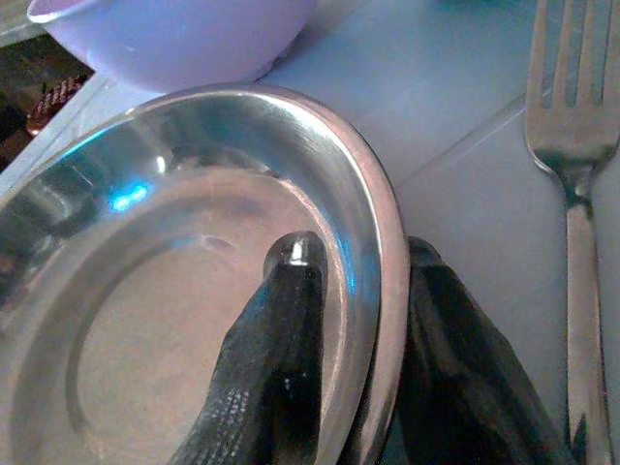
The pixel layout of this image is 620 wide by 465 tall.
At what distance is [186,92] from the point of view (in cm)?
15.1

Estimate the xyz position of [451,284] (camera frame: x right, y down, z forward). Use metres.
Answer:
(0.025, 0.010, 0.070)

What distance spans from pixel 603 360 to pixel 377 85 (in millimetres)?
123

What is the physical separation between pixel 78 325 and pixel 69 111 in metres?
0.244

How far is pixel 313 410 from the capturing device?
6.4cm

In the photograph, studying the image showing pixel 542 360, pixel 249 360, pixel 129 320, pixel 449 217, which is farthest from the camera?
pixel 129 320

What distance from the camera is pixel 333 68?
0.599ft

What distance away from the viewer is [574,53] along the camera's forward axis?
0.401 ft

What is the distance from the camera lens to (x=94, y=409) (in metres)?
0.129

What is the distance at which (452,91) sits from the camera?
0.465ft

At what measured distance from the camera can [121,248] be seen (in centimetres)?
16.4

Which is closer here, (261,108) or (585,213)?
(585,213)

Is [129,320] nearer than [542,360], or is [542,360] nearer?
[542,360]

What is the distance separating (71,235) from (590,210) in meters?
0.186

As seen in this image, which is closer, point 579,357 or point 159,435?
point 579,357

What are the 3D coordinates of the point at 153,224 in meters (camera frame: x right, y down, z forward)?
(-0.066, -0.002, 0.164)

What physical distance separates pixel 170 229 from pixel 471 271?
0.116 metres

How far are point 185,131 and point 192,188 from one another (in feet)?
0.075

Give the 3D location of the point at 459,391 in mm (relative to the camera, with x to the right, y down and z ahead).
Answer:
(22, 24, 58)

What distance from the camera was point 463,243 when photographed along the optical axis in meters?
0.107

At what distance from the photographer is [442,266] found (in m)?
0.075

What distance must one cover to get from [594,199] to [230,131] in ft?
0.380

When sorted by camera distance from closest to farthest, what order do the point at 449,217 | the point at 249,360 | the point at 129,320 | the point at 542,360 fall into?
the point at 249,360, the point at 542,360, the point at 449,217, the point at 129,320
